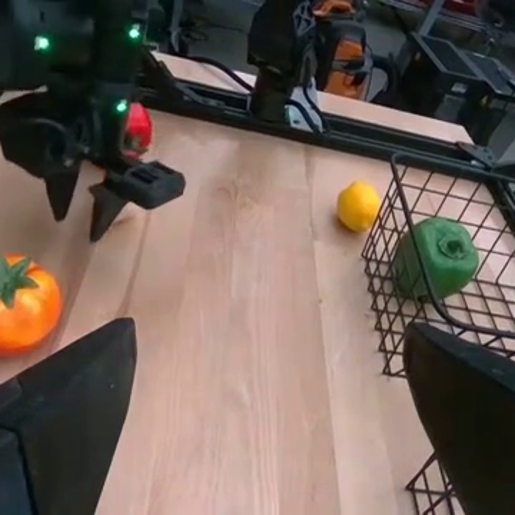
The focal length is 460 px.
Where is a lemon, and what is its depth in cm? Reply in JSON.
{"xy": [361, 199], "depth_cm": 54.8}
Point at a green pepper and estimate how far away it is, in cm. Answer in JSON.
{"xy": [439, 235], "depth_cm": 47.4}
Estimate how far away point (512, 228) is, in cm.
65.0
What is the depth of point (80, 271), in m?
0.440
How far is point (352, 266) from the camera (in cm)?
52.7
